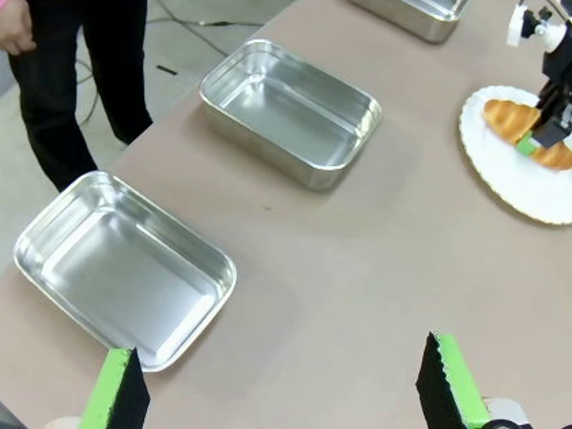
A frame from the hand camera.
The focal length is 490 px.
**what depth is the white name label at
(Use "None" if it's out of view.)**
None

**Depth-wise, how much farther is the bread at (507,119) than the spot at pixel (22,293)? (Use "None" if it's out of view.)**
6.9 inches

